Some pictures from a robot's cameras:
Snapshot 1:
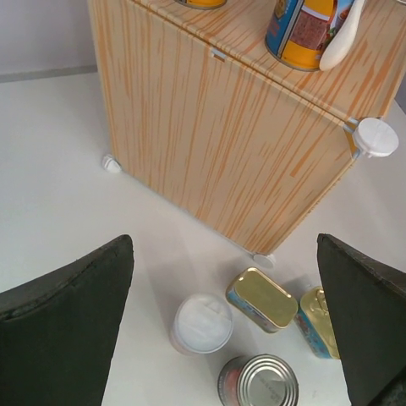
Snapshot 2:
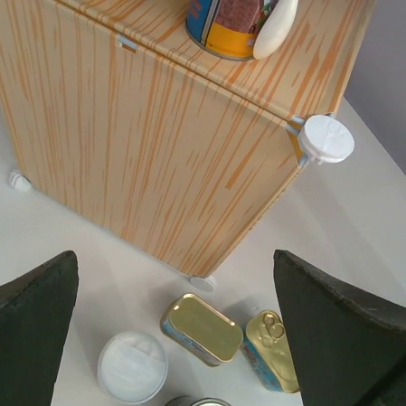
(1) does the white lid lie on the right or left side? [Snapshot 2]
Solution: left
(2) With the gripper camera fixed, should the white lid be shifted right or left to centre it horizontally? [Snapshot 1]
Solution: left
